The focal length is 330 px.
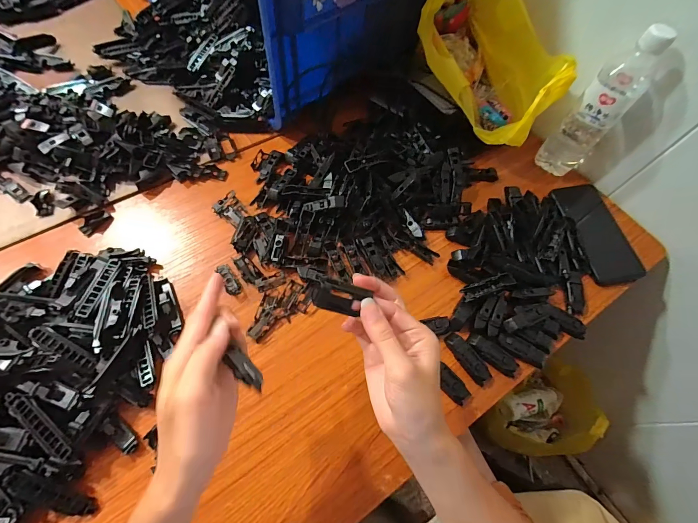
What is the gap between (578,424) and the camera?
0.790 meters

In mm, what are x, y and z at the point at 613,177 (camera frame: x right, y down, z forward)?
(441, -139, 559)

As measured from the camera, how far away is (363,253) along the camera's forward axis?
0.454 meters

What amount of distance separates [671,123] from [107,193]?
79.0cm

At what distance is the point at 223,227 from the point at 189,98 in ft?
0.874

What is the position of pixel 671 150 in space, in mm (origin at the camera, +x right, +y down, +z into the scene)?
(459, -158, 478)

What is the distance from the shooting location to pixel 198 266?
1.456ft

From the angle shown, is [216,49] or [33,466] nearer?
[33,466]

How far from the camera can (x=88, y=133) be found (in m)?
0.502

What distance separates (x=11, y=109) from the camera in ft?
1.710

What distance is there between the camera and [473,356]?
40.5 centimetres

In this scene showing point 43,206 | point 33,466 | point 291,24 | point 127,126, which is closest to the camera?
point 33,466

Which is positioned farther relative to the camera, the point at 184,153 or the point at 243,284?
the point at 184,153

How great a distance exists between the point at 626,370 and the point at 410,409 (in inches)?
28.79

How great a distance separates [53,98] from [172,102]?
18.1 centimetres

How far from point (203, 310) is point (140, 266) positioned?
0.783ft

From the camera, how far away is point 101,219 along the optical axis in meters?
0.465

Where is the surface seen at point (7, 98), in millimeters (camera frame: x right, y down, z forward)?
(-538, -257, 529)

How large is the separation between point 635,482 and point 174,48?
4.397 ft

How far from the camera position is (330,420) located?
37.6cm

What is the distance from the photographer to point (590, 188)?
0.573m

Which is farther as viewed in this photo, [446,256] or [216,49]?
[216,49]

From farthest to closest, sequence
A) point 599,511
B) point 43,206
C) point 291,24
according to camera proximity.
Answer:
point 599,511 → point 43,206 → point 291,24
